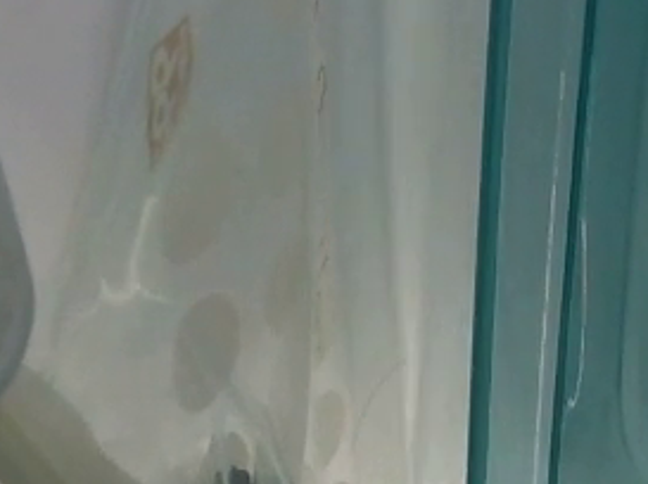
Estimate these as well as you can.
Query: Check if pixel x=497, y=17 is closer to camera than pixel x=15, y=100. Yes or no?
Result: yes
Query: the depth at pixel x=395, y=330, in millimeters?
Result: Estimated at 237 millimetres.
Query: Determine whether pixel x=103, y=288 is positioned at a distance of less than 470 millimetres from the camera. Yes or no?
Result: yes
Query: For this image, determine the depth of pixel x=475, y=217. Report lengths in millimeters.
Result: About 228 millimetres from the camera.
Query: Distance of pixel x=497, y=17 relative to pixel x=369, y=404, in millimeters?
Result: About 98 millimetres.
Query: How far does the camera sit from pixel x=369, y=404, in millimeters?
Result: That's 242 millimetres.
Query: the depth at pixel x=110, y=129, in millimeters?
Result: About 247 millimetres.
